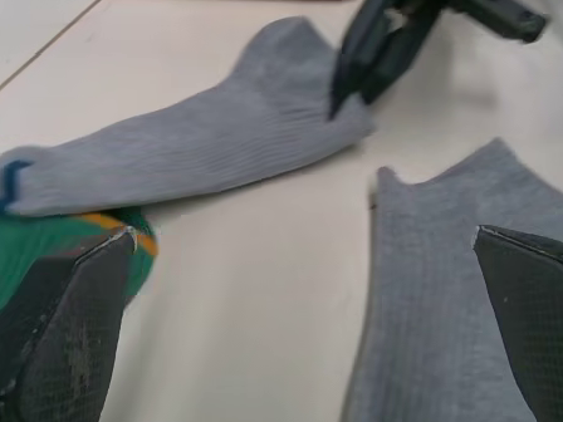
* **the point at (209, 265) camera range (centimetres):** 20
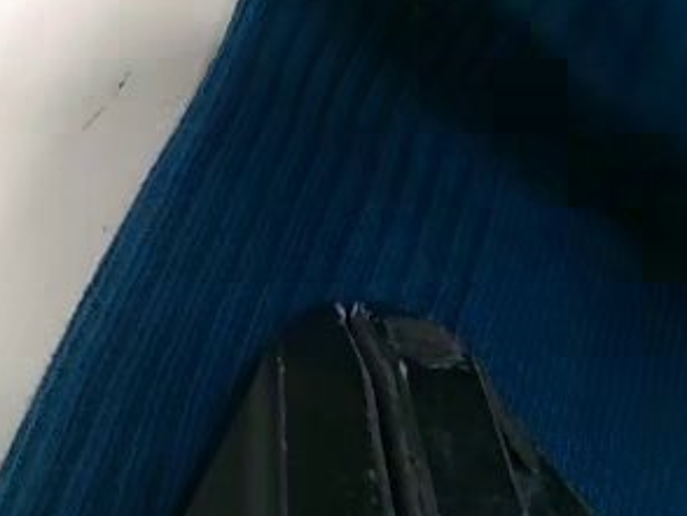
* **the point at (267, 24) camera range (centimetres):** 10
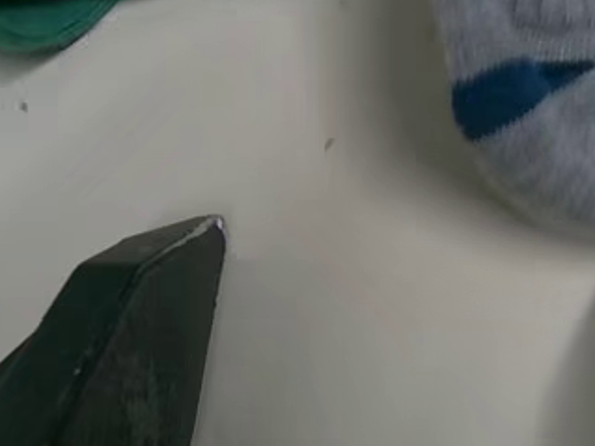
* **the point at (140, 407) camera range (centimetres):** 8
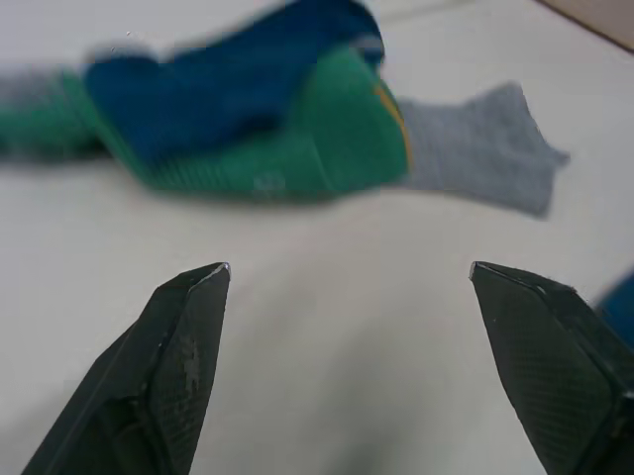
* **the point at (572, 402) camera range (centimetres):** 6
